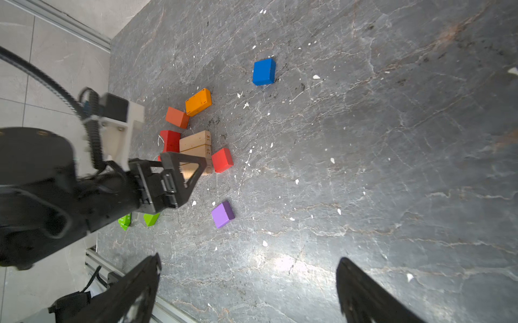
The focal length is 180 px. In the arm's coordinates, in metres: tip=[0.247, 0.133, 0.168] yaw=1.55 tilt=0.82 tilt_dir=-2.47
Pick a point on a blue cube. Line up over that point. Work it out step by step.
Blue cube: pixel (263, 66)
Going straight down, the gripper lands at: (318, 219)
Error right in the image ~ -0.061 m
Error up in the image ~ 0.204 m
Image right, in the arm's axes = (cos(yaw), sin(yaw)) = (cos(1.55), sin(1.55)) = (0.021, 1.000)
Image up, in the arm's axes = (-sin(yaw), cos(yaw)) = (-1.000, 0.021)
Move = error right * image right + error up * image up = -0.061 * (0.021, 1.000) + 0.204 * (-1.000, 0.021) = (-0.205, -0.057) m
Goal = tip + move = (0.247, 0.133) + (-0.205, -0.057) = (0.042, 0.076) m
Distance to move = sqrt((-0.205)**2 + (-0.057)**2) = 0.213 m
Lined up before moving (within 0.02 m)? 0.213 >= 0.02, so no
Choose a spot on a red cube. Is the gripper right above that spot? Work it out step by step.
Red cube: pixel (222, 158)
Going straight down, the gripper lands at: (318, 219)
Error right in the image ~ -0.143 m
Error up in the image ~ 0.083 m
Image right, in the arm's axes = (cos(yaw), sin(yaw)) = (cos(1.55), sin(1.55)) = (0.021, 1.000)
Image up, in the arm's axes = (-sin(yaw), cos(yaw)) = (-1.000, 0.021)
Move = error right * image right + error up * image up = -0.143 * (0.021, 1.000) + 0.083 * (-1.000, 0.021) = (-0.086, -0.141) m
Goal = tip + move = (0.247, 0.133) + (-0.086, -0.141) = (0.161, -0.008) m
Distance to move = sqrt((-0.086)**2 + (-0.141)**2) = 0.165 m
Lined up (within 0.02 m)? 0.165 >= 0.02, so no
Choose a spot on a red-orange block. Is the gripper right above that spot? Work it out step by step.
Red-orange block: pixel (177, 117)
Going straight down, the gripper lands at: (318, 219)
Error right in the image ~ -0.266 m
Error up in the image ~ 0.176 m
Image right, in the arm's axes = (cos(yaw), sin(yaw)) = (cos(1.55), sin(1.55)) = (0.021, 1.000)
Image up, in the arm's axes = (-sin(yaw), cos(yaw)) = (-1.000, 0.021)
Move = error right * image right + error up * image up = -0.266 * (0.021, 1.000) + 0.176 * (-1.000, 0.021) = (-0.182, -0.262) m
Goal = tip + move = (0.247, 0.133) + (-0.182, -0.262) = (0.065, -0.129) m
Distance to move = sqrt((-0.182)**2 + (-0.262)**2) = 0.319 m
Lined up (within 0.02 m)? 0.319 >= 0.02, so no
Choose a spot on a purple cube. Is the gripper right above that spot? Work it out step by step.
Purple cube: pixel (222, 213)
Going straight down, the gripper lands at: (318, 219)
Error right in the image ~ -0.143 m
Error up in the image ~ 0.000 m
Image right, in the arm's axes = (cos(yaw), sin(yaw)) = (cos(1.55), sin(1.55)) = (0.021, 1.000)
Image up, in the arm's axes = (-sin(yaw), cos(yaw)) = (-1.000, 0.021)
Move = error right * image right + error up * image up = -0.143 * (0.021, 1.000) + 0.000 * (-1.000, 0.021) = (-0.003, -0.143) m
Goal = tip + move = (0.247, 0.133) + (-0.003, -0.143) = (0.244, -0.010) m
Distance to move = sqrt((-0.003)**2 + (-0.143)**2) = 0.143 m
Lined up (within 0.02 m)? 0.143 >= 0.02, so no
